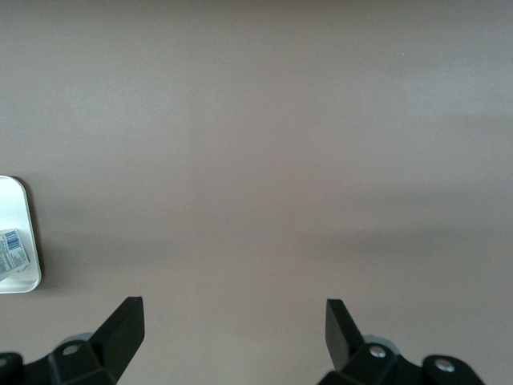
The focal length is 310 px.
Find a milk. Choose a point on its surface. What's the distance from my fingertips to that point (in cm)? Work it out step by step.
Where the fingertips would meet: at (238, 306), depth ≈ 16.4 cm
Milk: at (12, 249), depth ≈ 54.8 cm
Forward = object depth − fingertip depth = 54.8 − 16.4 = 38.4 cm
Right of the fingertips ≈ -42.8 cm
Down from the fingertips ≈ 4.0 cm
Straight-line distance = √(forward² + right² + down²) = √(38.4² + (-42.8)² + 4.0²) = 57.6 cm
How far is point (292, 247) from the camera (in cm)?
55.6
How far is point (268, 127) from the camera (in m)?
0.520
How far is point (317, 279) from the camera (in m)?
0.566
